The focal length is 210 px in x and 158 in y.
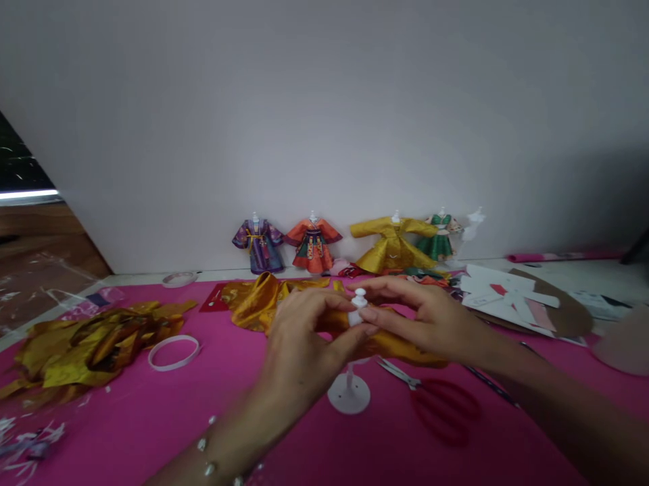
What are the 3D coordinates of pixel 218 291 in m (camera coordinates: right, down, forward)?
(-0.299, 0.180, 0.575)

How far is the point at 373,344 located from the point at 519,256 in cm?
86.7

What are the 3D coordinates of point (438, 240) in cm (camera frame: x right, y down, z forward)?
(35.2, -1.0, 67.3)

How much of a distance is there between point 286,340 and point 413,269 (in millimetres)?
525

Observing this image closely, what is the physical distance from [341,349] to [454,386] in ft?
0.942

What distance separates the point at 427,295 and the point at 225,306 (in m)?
0.489

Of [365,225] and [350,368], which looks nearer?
[350,368]

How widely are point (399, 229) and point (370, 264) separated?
0.506ft

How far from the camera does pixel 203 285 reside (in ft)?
1.989

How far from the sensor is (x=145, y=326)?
407mm

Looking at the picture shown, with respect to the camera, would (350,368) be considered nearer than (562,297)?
Yes

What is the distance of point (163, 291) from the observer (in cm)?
56.8

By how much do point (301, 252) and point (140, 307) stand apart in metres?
0.458

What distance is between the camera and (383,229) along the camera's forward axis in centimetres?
61.8

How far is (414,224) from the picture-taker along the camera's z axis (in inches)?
25.09

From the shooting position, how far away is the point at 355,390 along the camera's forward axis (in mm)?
314

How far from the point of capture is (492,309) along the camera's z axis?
483 millimetres

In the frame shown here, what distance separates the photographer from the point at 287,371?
0.484 ft

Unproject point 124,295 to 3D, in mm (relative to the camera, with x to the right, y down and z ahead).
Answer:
(-533, 186, 533)

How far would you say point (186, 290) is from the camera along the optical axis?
1.893 ft
